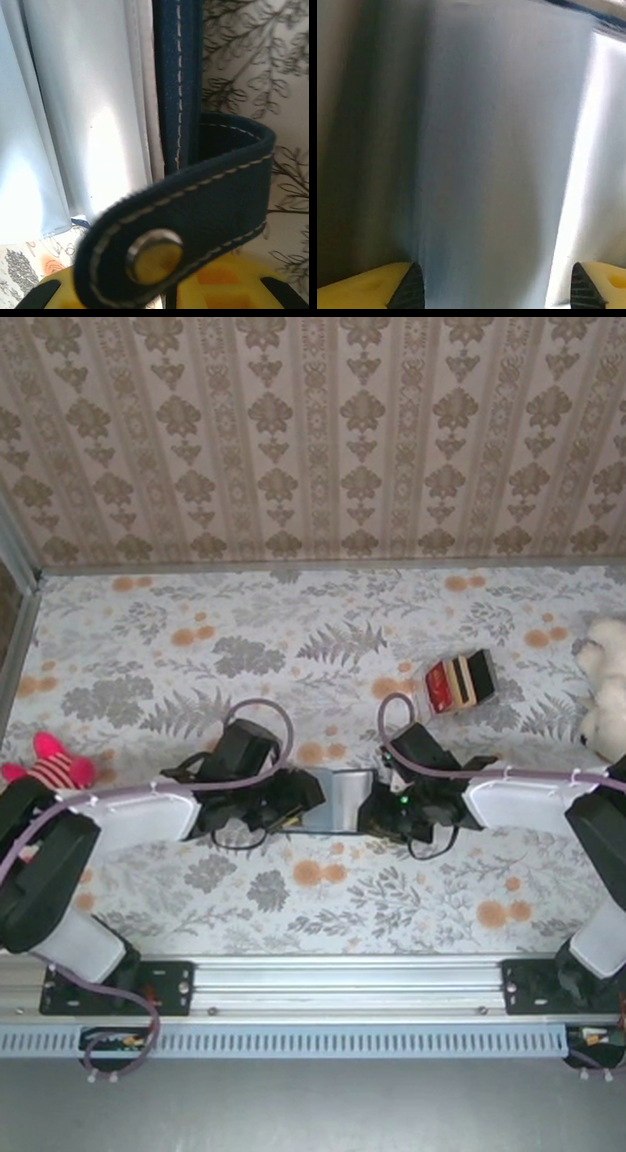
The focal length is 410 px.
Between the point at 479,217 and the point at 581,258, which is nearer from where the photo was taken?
the point at 479,217

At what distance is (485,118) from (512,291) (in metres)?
0.047

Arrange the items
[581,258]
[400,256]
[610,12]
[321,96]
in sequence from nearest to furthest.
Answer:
1. [321,96]
2. [400,256]
3. [610,12]
4. [581,258]

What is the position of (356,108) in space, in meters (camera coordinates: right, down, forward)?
(-0.024, -0.010, 0.087)

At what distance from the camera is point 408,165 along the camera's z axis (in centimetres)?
9.8

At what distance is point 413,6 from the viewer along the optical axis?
8.7 centimetres

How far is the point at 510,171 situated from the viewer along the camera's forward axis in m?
0.102

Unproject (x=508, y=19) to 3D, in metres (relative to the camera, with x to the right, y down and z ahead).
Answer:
(0.008, -0.031, 0.092)

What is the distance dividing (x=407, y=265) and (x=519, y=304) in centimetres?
3.9

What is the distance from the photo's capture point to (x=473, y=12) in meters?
0.090

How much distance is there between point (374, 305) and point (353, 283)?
0.011 m

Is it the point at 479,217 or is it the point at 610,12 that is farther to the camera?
the point at 610,12

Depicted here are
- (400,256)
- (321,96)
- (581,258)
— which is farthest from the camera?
(581,258)

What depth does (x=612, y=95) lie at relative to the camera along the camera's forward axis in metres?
0.136

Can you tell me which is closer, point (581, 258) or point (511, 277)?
point (511, 277)

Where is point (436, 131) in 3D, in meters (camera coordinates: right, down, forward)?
(-0.008, -0.005, 0.096)

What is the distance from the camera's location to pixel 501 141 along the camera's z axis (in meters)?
0.099

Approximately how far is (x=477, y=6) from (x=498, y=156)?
0.114 feet

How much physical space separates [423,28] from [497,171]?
37 mm

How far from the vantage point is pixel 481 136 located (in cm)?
9.6

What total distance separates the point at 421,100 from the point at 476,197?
26mm

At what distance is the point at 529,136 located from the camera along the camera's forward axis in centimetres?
10.3

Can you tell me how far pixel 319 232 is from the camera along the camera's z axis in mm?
90
